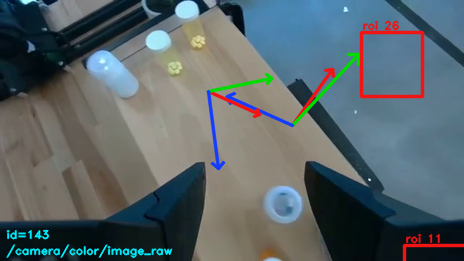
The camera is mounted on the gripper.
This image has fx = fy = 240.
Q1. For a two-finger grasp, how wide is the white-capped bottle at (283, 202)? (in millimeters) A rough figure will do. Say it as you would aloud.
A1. thirty-two millimetres

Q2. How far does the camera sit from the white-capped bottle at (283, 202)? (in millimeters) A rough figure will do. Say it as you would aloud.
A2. two hundred four millimetres

